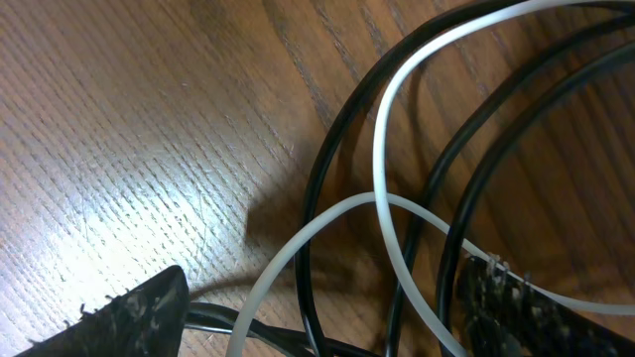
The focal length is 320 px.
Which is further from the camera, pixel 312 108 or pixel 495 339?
pixel 312 108

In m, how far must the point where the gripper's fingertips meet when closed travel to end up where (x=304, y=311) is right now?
0.024

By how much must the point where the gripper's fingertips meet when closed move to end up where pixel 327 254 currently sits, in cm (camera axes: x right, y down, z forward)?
(0.5, -0.6, 2.7)

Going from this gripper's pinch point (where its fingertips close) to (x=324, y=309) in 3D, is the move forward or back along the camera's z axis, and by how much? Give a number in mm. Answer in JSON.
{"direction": "forward", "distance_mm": 32}

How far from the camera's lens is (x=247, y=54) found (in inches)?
4.32

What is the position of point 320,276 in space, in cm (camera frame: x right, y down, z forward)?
(0.2, 3.8, 12.4)

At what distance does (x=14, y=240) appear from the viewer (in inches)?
4.98

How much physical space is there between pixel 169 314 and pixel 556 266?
134mm

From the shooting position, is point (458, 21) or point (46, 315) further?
point (46, 315)

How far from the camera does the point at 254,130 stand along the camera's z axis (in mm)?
115

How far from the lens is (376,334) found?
128mm

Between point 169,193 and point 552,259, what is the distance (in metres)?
0.146

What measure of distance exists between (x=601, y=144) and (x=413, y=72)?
0.071 metres

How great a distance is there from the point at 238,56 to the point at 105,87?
1.95 inches

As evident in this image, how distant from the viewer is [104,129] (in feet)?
0.383

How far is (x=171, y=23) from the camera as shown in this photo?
10.9 cm

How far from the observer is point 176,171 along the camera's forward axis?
119 mm

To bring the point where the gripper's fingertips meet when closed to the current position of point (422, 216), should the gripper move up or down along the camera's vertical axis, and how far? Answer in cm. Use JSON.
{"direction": "up", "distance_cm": 2.1}

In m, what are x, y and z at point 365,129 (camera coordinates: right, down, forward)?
(0.018, -0.017, 0.113)

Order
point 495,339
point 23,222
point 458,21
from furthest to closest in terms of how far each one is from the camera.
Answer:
point 23,222 → point 458,21 → point 495,339

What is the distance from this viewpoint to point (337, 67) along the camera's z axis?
0.359 feet

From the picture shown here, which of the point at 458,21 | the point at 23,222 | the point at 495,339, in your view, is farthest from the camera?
the point at 23,222

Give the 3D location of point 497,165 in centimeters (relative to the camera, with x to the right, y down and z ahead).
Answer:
(6.3, -0.4, 11.1)

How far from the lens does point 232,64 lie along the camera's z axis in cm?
11.1

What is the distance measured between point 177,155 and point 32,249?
7.3 centimetres
